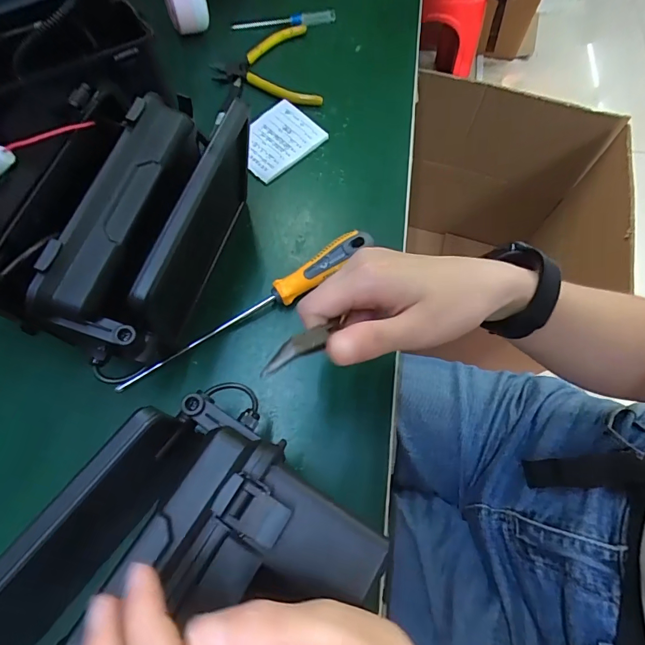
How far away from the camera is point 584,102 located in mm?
1857

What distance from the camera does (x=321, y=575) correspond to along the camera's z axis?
7.90 inches

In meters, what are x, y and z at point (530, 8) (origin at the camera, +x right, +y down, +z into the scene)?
(0.566, -0.854, 1.111)

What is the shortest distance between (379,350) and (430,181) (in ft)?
2.866

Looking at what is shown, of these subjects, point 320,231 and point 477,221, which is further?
point 477,221

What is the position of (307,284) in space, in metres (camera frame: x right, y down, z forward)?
(-0.012, -0.032, 0.344)

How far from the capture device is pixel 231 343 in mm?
338

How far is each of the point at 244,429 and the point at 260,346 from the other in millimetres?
116

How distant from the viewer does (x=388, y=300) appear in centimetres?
22.8

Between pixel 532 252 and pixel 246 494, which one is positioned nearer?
pixel 246 494

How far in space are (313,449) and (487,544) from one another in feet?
0.681

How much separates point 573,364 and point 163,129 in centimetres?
34.9

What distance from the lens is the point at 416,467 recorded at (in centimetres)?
45.1

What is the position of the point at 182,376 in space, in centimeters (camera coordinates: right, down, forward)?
(-11.3, 4.3, 33.0)

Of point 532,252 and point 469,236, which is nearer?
point 532,252

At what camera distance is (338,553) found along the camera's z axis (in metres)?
0.205

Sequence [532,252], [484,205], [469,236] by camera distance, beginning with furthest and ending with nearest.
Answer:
[469,236]
[484,205]
[532,252]

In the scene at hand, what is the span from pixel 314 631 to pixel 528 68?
1.691 metres

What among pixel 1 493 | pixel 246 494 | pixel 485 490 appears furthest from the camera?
pixel 485 490

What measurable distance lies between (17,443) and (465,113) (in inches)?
33.57

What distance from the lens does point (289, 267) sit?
390 millimetres

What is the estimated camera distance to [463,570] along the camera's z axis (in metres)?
0.395

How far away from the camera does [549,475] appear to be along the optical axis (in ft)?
1.202
